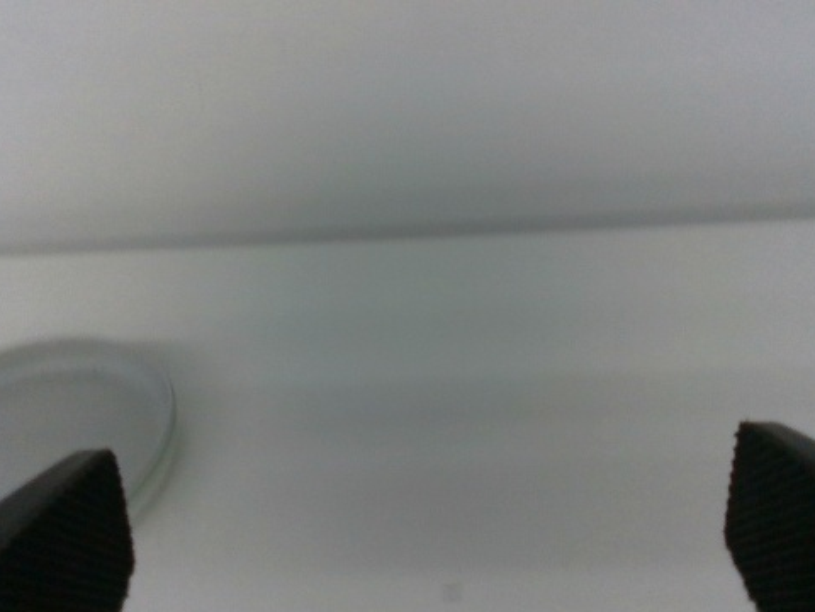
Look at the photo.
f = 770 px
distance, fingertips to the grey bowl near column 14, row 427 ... 42.2 cm
